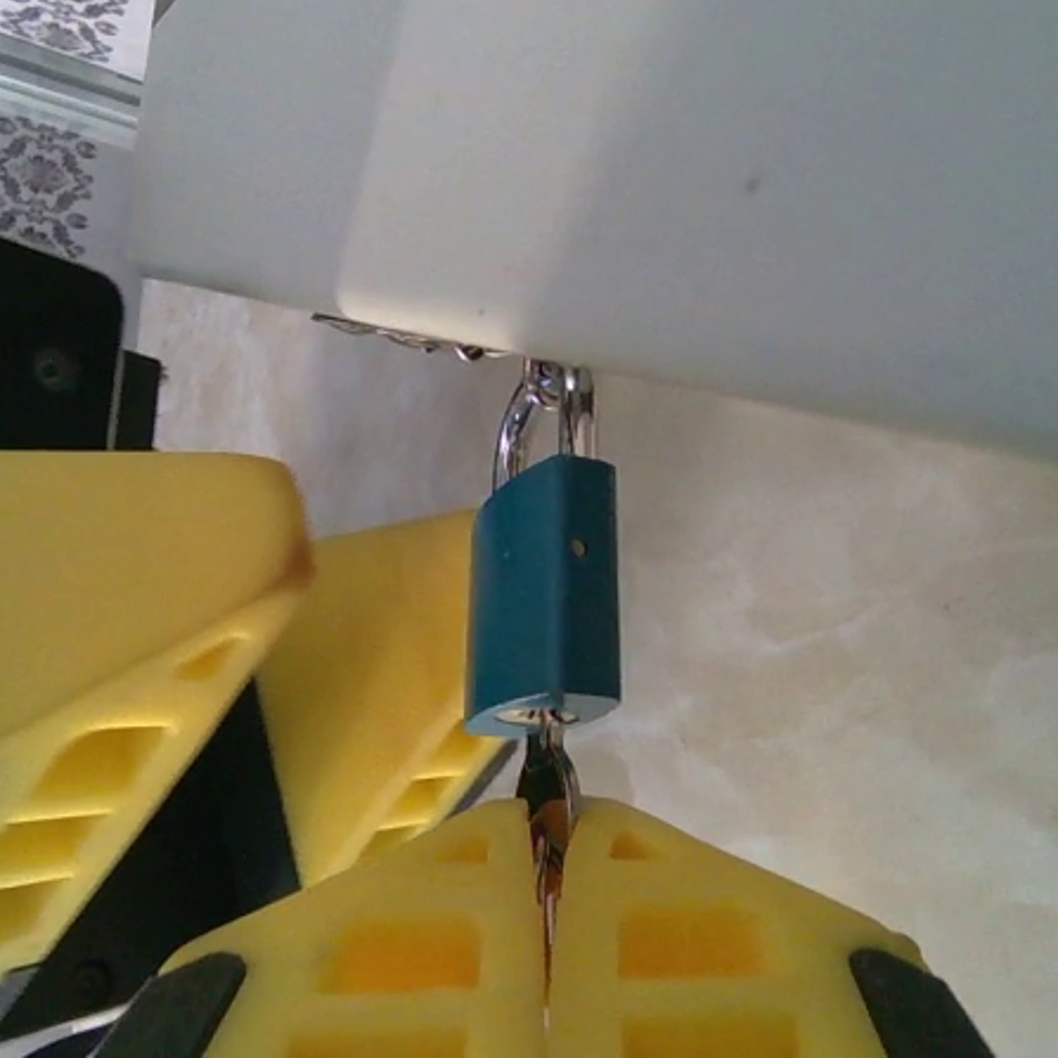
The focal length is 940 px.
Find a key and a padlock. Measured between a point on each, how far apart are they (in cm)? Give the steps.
Key: at (547, 803), depth ≈ 8.7 cm
Padlock: at (543, 597), depth ≈ 8.9 cm
Gap across the image ≈ 1.9 cm
Depth gap = 8.9 - 8.7 = 0.2 cm
Distance = √(gap across the image² + depth gap²) = √(1.9² + 0.2²) = 1.9 cm
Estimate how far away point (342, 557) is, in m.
0.140
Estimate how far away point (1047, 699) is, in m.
0.107
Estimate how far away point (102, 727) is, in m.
0.085
